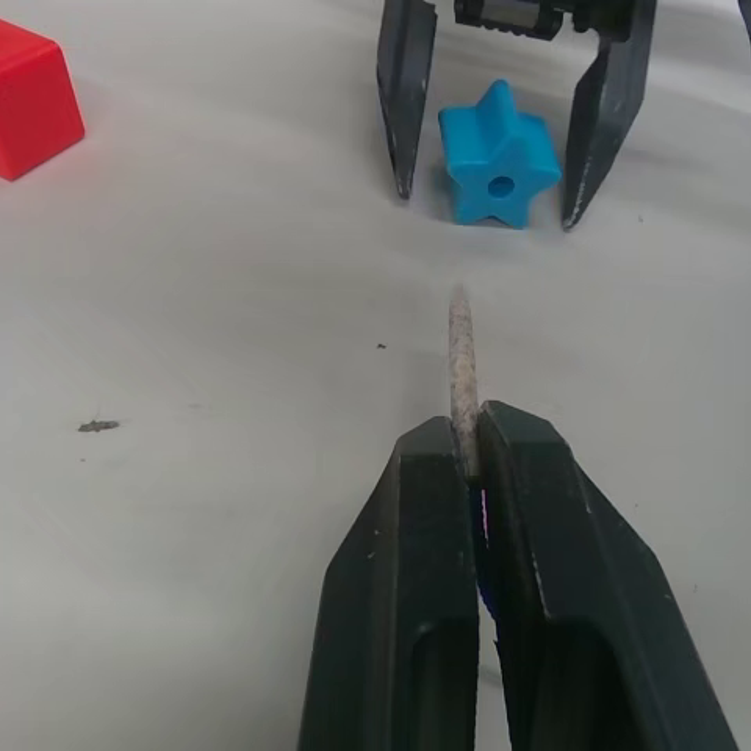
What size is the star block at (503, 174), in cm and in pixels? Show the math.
Real size ≈ 4.0 cm
Edge pixels: (489, 88), (513, 226)
Size in the image = √((513 − 489)² + (226 − 88)²) = 140 px
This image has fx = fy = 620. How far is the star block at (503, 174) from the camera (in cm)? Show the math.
Distance from the camera = focal length × real size / size in the image = 620 × 4.0 / 140 = 17.7 cm
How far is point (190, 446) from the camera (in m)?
0.13
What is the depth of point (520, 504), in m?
0.07
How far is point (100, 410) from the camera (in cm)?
13.1
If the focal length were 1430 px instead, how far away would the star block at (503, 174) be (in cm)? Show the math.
Distance from the camera = focal length × real size / size in the image = 1430 × 4.0 / 140 = 40.9 cm
